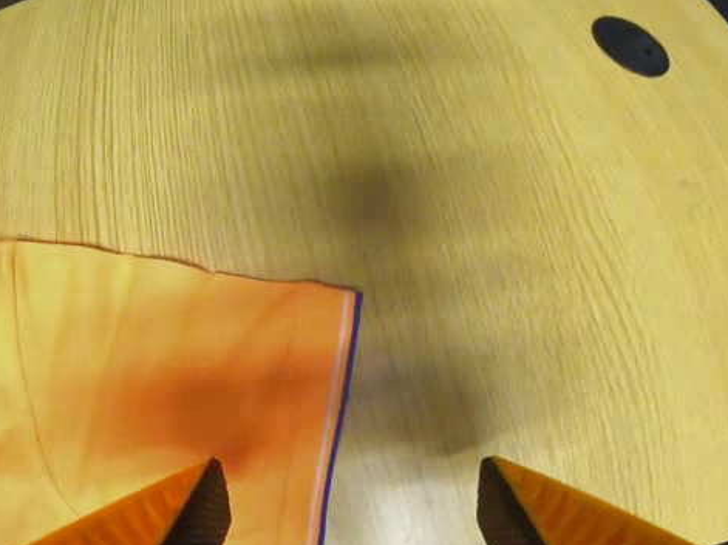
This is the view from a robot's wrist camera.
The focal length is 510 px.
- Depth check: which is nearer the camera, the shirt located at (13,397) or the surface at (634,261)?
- the shirt located at (13,397)
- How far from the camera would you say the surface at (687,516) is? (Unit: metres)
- 0.160 metres
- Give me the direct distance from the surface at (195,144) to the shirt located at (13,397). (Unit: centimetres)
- 14.6 centimetres
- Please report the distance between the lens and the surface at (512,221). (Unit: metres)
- 0.194 metres
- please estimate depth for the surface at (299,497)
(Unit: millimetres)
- 159 millimetres
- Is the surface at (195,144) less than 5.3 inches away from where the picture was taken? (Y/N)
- N
